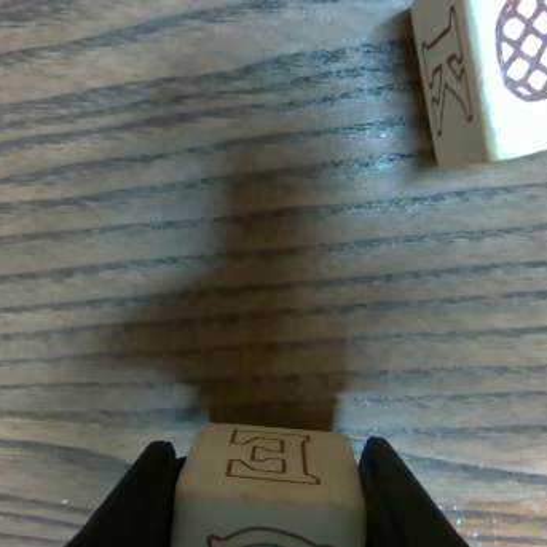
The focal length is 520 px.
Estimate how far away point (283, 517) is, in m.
0.078
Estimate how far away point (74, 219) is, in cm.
10.8
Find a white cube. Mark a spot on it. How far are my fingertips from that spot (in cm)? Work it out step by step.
Where the fingertips would meet: pixel (247, 471), depth ≈ 9.5 cm
White cube: pixel (268, 495), depth ≈ 7.9 cm
Ahead = object depth - fingertip depth = 7.9 - 9.5 = -1.6 cm
Right of the fingertips ≈ 0.3 cm
Down from the fingertips ≈ -0.2 cm
Total distance = sqrt(ahead^2 + right^2 + down^2) = sqrt((-1.6)^2 + 0.3^2 + (-0.2)^2) = 1.6 cm
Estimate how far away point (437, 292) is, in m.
0.107
